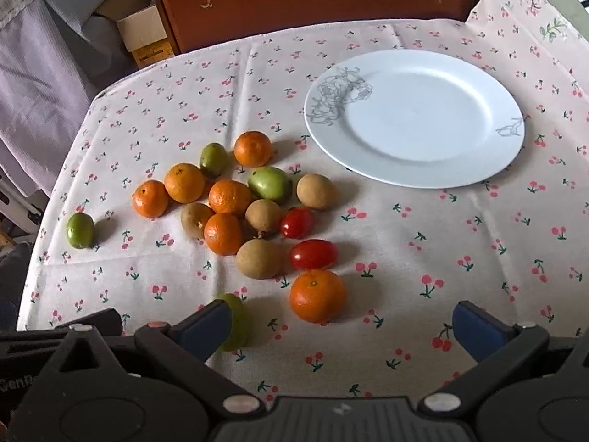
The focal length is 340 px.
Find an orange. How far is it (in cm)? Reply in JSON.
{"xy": [316, 292], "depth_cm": 19.4}
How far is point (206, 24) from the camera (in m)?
0.389
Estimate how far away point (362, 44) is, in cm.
39.0
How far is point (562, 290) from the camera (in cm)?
20.2
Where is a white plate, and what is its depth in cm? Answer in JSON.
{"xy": [410, 118], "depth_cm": 30.2}
